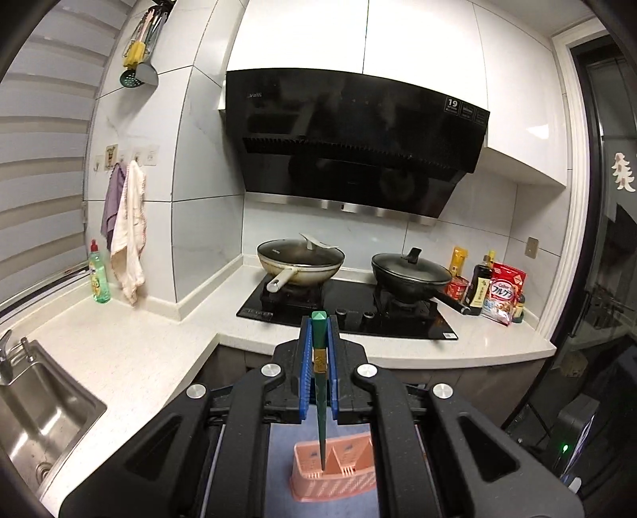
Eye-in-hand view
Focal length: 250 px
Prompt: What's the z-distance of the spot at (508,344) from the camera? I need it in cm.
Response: I'd estimate 68.2 cm.

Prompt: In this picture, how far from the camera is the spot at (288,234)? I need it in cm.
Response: Looks like 116.2 cm.

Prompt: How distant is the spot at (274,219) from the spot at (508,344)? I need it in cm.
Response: It's about 116.1 cm.

